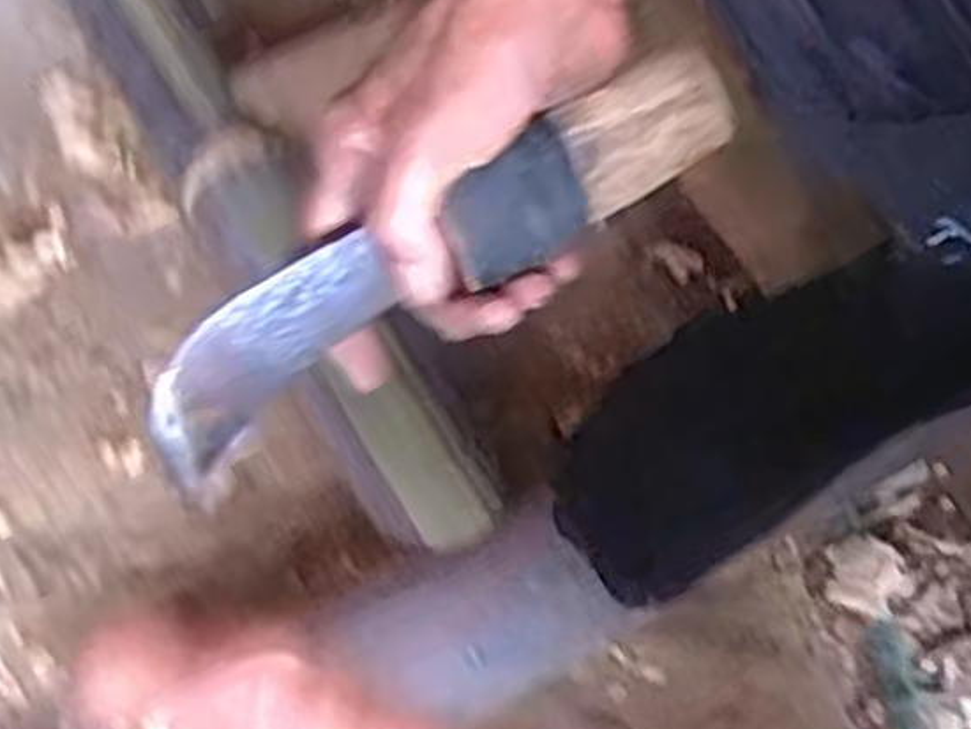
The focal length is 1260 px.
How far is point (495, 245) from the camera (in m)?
0.427
